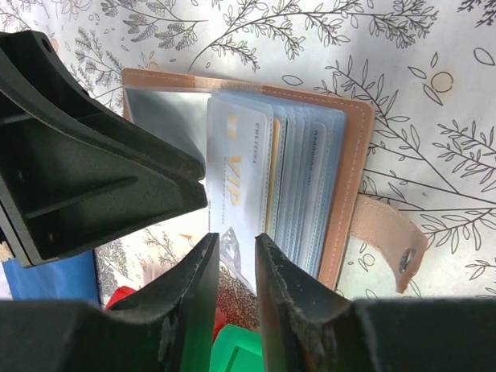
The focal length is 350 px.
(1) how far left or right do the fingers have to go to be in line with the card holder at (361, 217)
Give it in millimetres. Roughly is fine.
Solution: Right 58 mm.
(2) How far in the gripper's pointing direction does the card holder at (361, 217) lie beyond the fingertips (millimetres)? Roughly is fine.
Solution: 14 mm.
